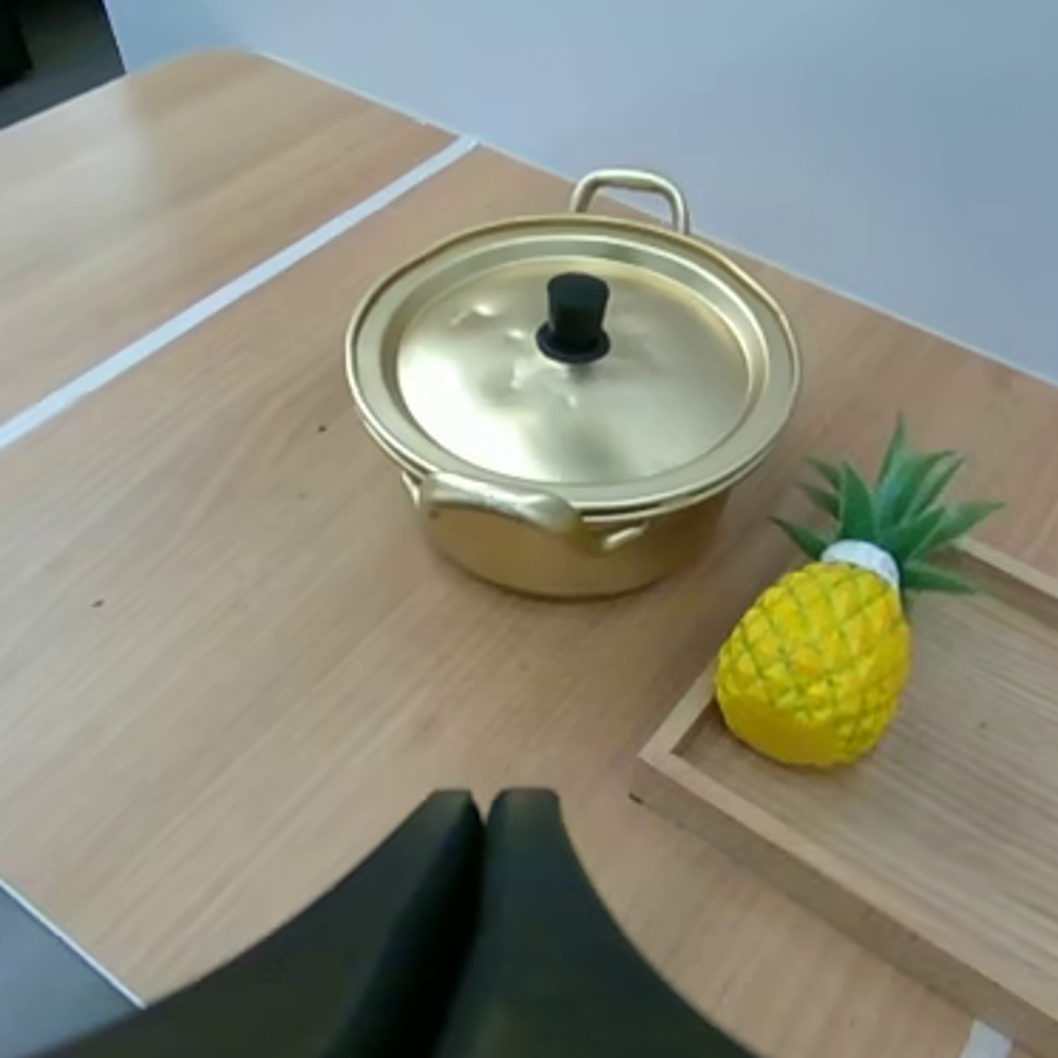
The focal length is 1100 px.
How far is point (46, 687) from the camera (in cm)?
38.8
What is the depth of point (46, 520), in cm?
44.0
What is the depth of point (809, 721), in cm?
33.5
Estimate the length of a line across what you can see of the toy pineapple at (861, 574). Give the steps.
Actual span ≈ 12.3 cm
Opposite edges: (754, 748), (938, 451)
Apparent span = √((938 - 754)² + (748 - 451)²) = 349 px
